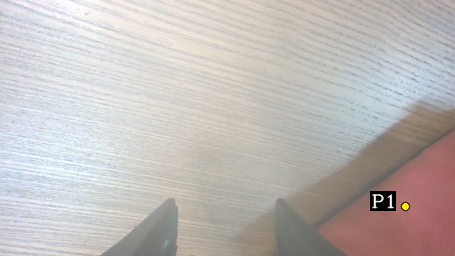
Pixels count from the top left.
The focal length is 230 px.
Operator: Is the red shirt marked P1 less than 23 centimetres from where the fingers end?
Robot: yes
